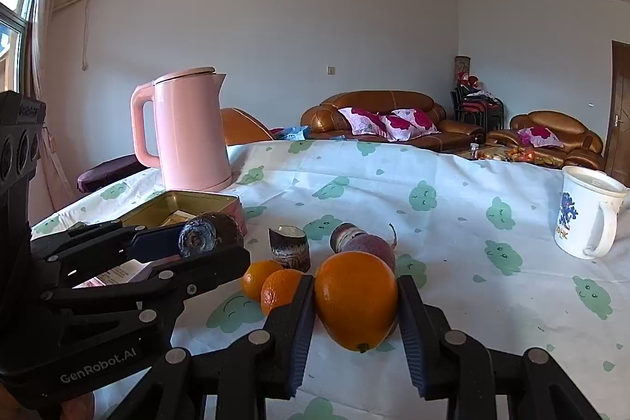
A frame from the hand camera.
**Of the whole pink kettle at (193, 153) and the orange at (354, 284), which is a longer way from the camera? Answer in JSON.**
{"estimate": "whole pink kettle"}

**Can the hand, opened 10 mm, get around the orange at (354, 284)? Answer in JSON.**
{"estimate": false}

